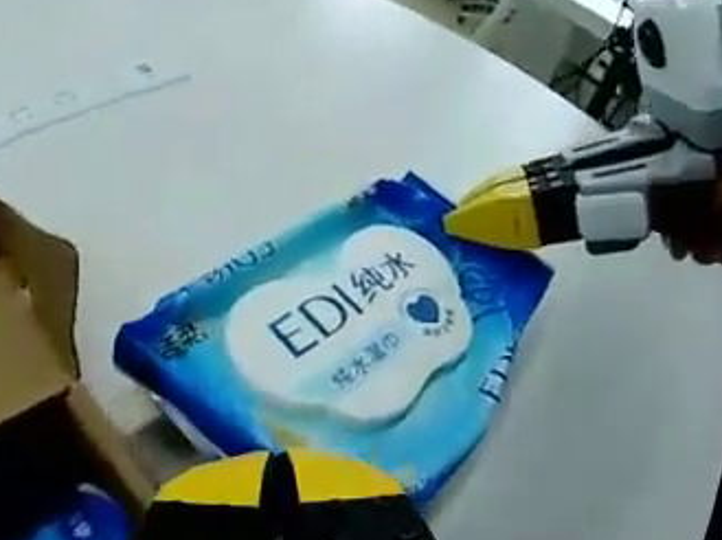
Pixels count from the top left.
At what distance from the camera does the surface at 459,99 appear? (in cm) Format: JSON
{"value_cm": 48.1}

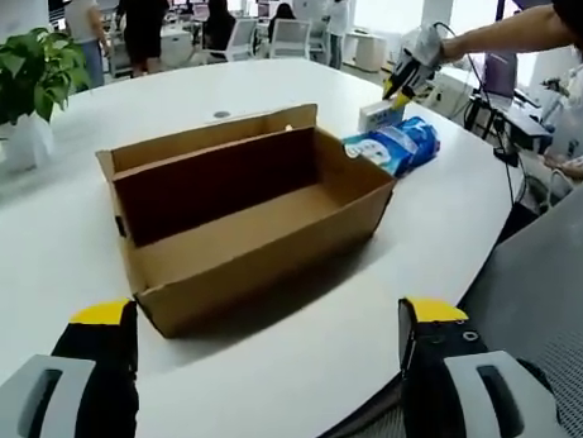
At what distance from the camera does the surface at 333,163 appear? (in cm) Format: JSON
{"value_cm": 37.6}

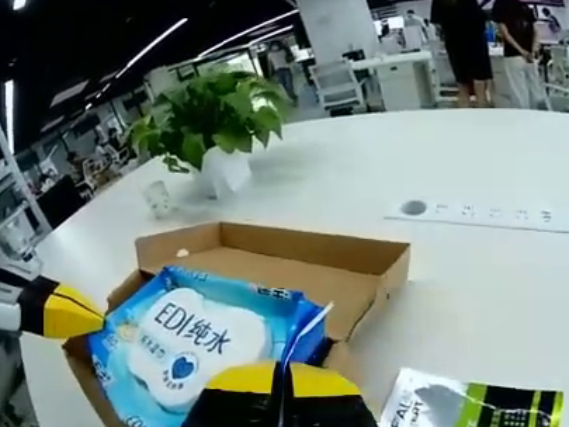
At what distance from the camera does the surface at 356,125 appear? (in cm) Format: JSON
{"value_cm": 90.2}

